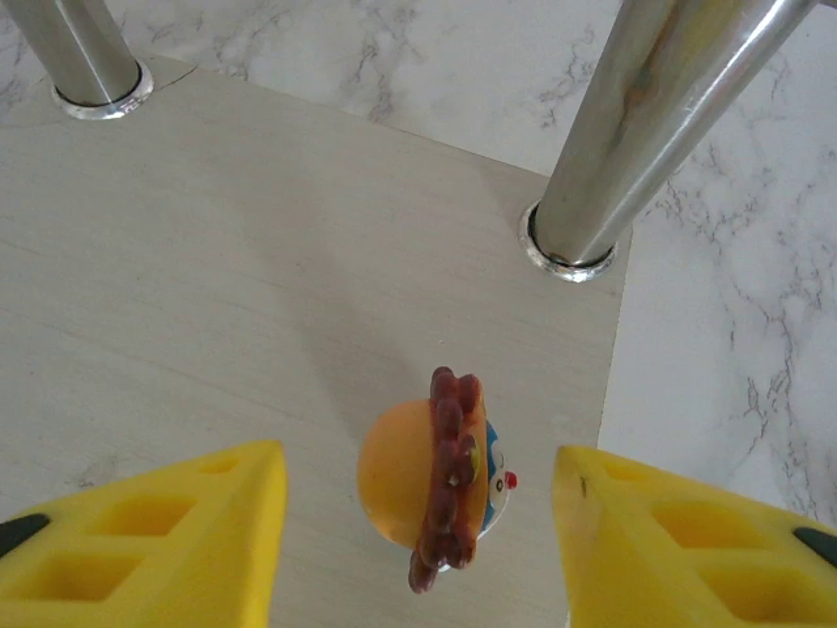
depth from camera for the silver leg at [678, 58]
9.3 centimeters

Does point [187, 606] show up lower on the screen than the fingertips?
Yes

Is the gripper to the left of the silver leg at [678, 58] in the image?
Yes

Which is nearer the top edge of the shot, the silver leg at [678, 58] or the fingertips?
The silver leg at [678, 58]

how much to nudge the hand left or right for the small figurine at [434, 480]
Right: 0.2 centimeters

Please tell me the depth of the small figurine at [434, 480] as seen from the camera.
7.8 centimeters

